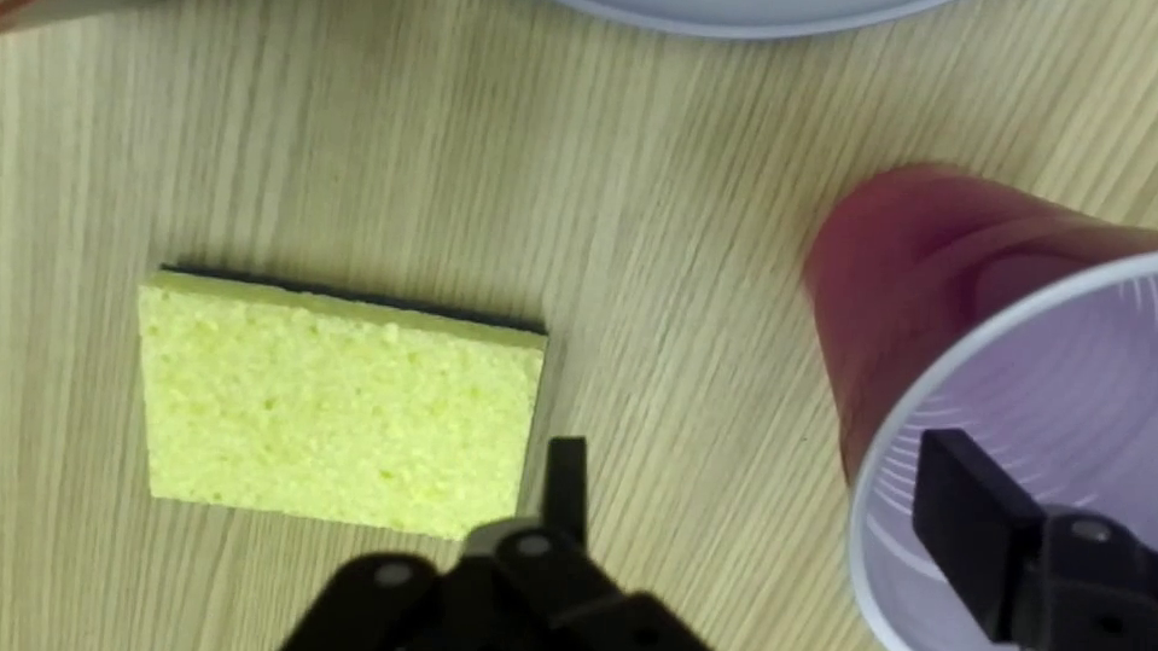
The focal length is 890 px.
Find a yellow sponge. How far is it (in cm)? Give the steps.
Position in the image: (342, 406)
Opposite edges: (144, 381), (528, 436)
Apparent size = sqrt((528 - 144)**2 + (436 - 381)**2) = 388 px
True size ~ 11.0 cm
Depth = focal length * true size / apparent size = 890 * 11.0 / 388 = 25.2 cm
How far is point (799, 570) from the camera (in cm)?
30.1
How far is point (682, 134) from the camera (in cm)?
23.4
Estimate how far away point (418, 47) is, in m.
0.225
